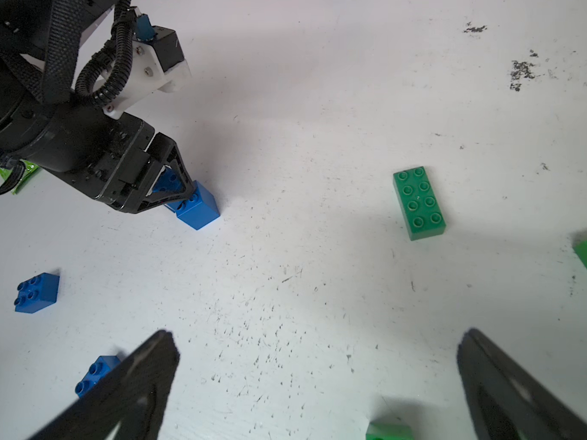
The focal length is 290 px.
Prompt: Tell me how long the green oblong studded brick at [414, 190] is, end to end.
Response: 0.065m

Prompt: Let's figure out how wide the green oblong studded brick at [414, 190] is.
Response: 0.033m

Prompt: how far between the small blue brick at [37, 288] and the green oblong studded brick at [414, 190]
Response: 0.434m

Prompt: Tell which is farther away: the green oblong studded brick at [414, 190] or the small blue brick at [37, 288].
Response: The small blue brick

